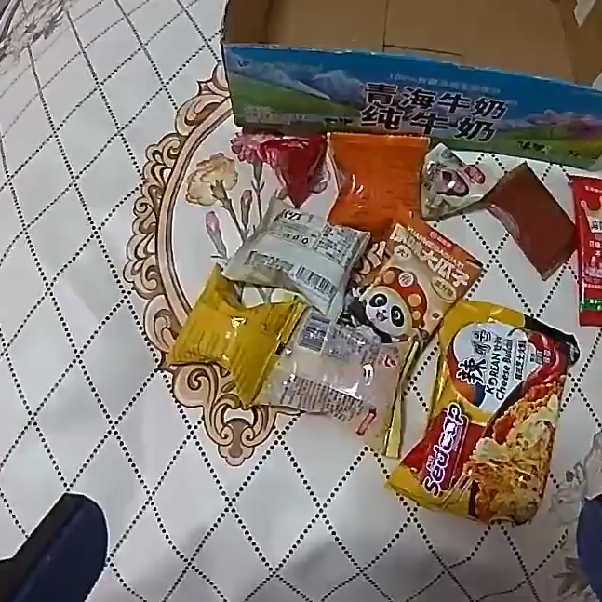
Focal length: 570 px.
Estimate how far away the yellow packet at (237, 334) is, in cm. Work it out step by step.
Real span ~ 6.8 cm
Opposite edges: (191, 310), (276, 355)
Span in pixels = sqrt((276 - 191)**2 + (355 - 310)**2) = 96 px
Depth = focal length * real span / span in pixels = 570 * 6.8 / 96 = 40.4 cm
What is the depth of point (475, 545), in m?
0.377
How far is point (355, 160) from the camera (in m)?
0.431
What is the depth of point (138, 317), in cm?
40.7
